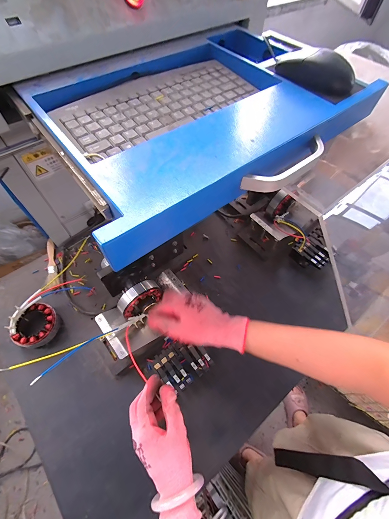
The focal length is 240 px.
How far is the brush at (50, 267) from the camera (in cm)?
59.5
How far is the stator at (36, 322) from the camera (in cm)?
50.6
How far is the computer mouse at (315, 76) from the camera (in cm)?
35.3
